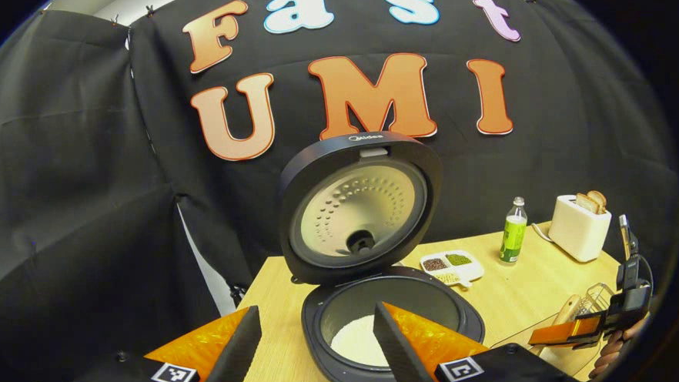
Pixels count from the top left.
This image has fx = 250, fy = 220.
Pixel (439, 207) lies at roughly 780 mm from the camera.
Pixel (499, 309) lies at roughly 405 mm from the camera.
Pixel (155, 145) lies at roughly 755 mm from the camera.
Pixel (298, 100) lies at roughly 710 mm from the camera.
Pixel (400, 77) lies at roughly 665 mm from the camera.
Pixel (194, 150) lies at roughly 819 mm from the camera.
